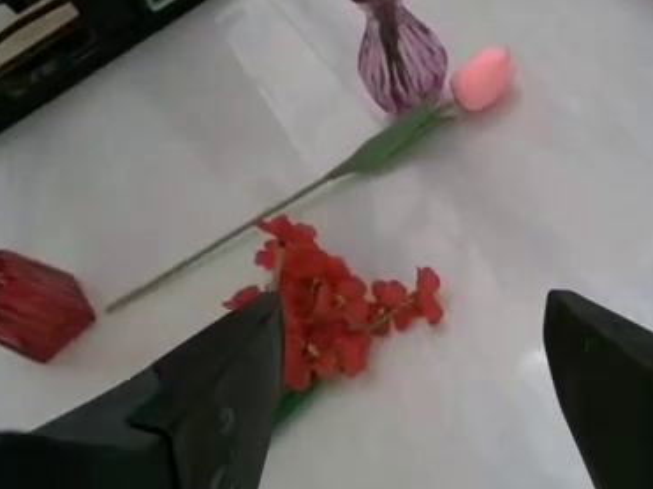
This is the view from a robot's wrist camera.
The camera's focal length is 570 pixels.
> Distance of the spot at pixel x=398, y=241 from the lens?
38.5cm
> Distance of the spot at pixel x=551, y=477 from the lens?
29.2cm
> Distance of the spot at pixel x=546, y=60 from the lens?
41.1cm
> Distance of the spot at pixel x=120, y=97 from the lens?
55.5cm
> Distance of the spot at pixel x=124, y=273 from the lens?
45.5cm
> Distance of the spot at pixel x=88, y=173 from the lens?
52.1cm
